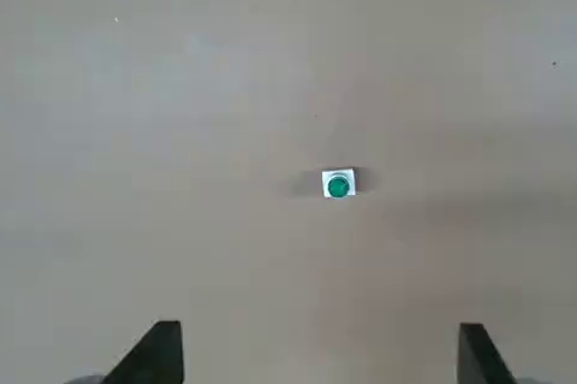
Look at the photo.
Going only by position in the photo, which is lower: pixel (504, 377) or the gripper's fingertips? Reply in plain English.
In the photo, pixel (504, 377) appears lower than the gripper's fingertips.
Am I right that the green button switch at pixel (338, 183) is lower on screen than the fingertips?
No.
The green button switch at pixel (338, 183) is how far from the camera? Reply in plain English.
Somewhere near 53.8 centimeters.
